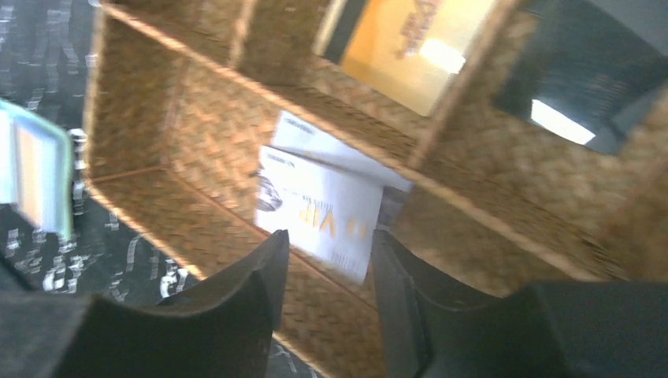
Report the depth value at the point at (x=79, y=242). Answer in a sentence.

The z-distance from the camera to the point at (x=79, y=242) is 32.4 cm.

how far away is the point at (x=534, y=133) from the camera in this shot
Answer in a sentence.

The distance from the camera to the point at (x=534, y=133) is 15.3 cm.

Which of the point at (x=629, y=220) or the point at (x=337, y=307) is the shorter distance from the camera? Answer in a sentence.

Comparing the point at (x=629, y=220) and the point at (x=337, y=307), the smaller distance from the camera belongs to the point at (x=629, y=220).

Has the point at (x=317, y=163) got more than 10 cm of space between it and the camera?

yes

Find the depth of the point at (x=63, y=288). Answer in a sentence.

The point at (x=63, y=288) lies at roughly 35.6 cm from the camera.

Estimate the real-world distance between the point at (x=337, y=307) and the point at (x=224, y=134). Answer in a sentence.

Measured in 3D, the distance from the point at (x=337, y=307) to the point at (x=224, y=134) is 12.9 cm.

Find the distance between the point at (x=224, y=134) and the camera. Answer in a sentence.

The camera is separated from the point at (x=224, y=134) by 22.0 cm.

